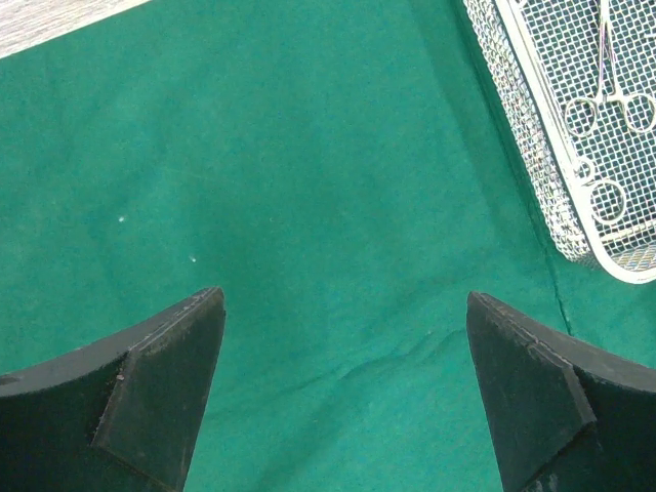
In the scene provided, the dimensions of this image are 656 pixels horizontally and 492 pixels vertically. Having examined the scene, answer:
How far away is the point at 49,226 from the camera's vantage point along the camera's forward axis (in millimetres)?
335

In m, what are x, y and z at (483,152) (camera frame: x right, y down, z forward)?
(0.112, -0.068, 0.314)

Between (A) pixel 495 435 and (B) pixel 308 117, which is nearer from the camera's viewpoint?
(A) pixel 495 435

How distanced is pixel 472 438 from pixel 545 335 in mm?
247

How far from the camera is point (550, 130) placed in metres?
0.244

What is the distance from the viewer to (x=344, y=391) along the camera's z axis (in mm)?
317

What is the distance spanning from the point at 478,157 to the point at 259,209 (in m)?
0.162

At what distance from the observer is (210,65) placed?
1.078 ft

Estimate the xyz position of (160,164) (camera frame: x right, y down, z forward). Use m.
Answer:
(-0.122, -0.059, 0.330)

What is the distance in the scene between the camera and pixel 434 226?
0.315 metres

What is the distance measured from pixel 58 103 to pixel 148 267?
5.47 inches

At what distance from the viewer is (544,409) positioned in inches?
3.48

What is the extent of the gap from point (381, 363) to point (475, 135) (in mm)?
177

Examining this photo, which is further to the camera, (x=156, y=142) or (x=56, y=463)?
(x=156, y=142)

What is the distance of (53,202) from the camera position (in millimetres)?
335

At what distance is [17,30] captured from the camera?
340 mm

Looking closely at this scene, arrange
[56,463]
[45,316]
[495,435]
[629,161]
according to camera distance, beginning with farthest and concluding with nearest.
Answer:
[45,316]
[629,161]
[495,435]
[56,463]
